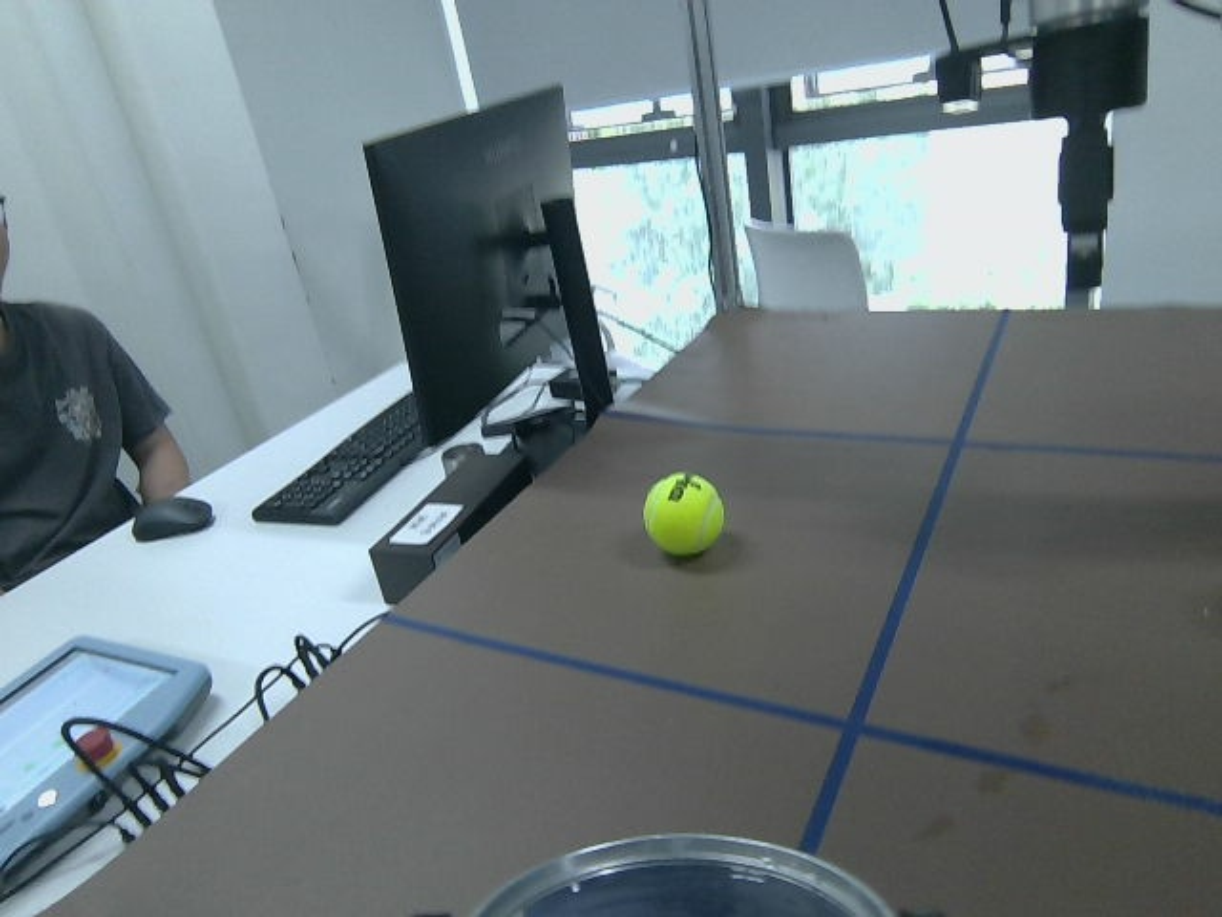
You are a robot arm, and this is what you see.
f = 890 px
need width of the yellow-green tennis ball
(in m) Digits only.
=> 0.065
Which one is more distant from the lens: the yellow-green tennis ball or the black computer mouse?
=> black computer mouse
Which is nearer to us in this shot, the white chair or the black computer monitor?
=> black computer monitor
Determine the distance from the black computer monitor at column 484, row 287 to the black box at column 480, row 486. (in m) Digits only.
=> 0.238
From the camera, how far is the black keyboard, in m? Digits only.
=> 1.278
